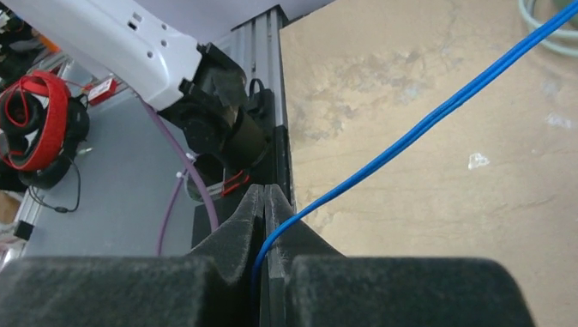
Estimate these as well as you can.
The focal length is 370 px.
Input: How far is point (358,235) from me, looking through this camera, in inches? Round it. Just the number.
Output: 14
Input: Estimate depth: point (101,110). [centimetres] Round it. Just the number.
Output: 75
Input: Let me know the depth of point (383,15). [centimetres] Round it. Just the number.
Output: 49
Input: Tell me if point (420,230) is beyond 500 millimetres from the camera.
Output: no
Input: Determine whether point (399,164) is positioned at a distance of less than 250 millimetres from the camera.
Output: no
